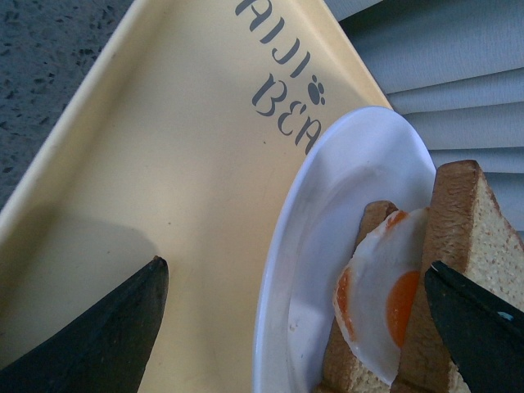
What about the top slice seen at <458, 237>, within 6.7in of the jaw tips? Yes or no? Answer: yes
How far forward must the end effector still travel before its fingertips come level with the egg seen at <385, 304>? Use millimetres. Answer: 26
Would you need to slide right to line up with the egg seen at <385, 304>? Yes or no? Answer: yes
